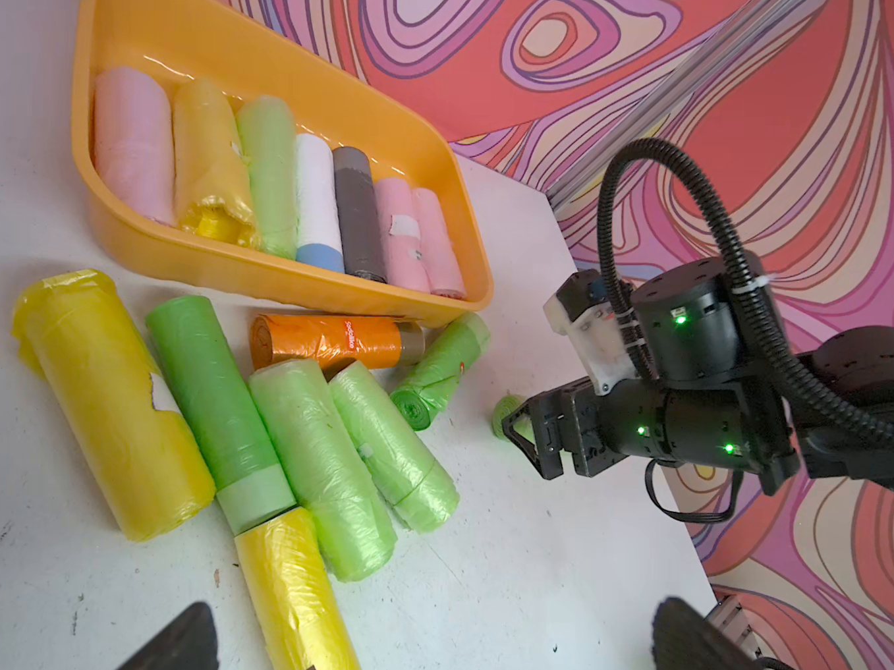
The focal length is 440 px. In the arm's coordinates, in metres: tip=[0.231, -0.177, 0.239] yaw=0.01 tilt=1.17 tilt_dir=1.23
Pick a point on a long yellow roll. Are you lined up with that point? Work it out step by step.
Long yellow roll: pixel (306, 640)
Spot straight below the gripper: (173, 666)
Offset right in the image: about 0.057 m
Offset up in the image: about 0.011 m
Image right, in the arm's axes = (cos(yaw), sin(yaw)) = (cos(0.01), sin(0.01)) = (1.000, 0.010)
Image up, in the arm's axes = (-sin(yaw), cos(yaw)) = (-0.010, 1.000)
Move = offset right * image right + offset up * image up = 0.057 * (1.000, 0.010) + 0.011 * (-0.010, 1.000) = (0.057, 0.012) m
New position = tip + move = (0.231, -0.177) + (0.057, 0.012) = (0.288, -0.165) m
Distance to move = sqrt(0.057^2 + 0.012^2) = 0.058 m
Lined up (within 0.02 m)? 0.058 >= 0.02, so no
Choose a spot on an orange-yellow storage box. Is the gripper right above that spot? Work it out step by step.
Orange-yellow storage box: pixel (205, 264)
Spot straight below the gripper: (173, 666)
Offset right in the image: about -0.053 m (measured in the arm's xy plane; from this camera angle, the point appears right of the landing spot)
Offset up in the image: about 0.213 m
Image right, in the arm's axes = (cos(yaw), sin(yaw)) = (cos(0.01), sin(0.01)) = (1.000, 0.010)
Image up, in the arm's axes = (-sin(yaw), cos(yaw)) = (-0.010, 1.000)
Move = offset right * image right + offset up * image up = -0.053 * (1.000, 0.010) + 0.213 * (-0.010, 1.000) = (-0.055, 0.212) m
New position = tip + move = (0.231, -0.177) + (-0.055, 0.212) = (0.176, 0.035) m
Distance to move = sqrt((-0.055)^2 + 0.212^2) = 0.219 m
Lined up (within 0.02 m)? 0.219 >= 0.02, so no
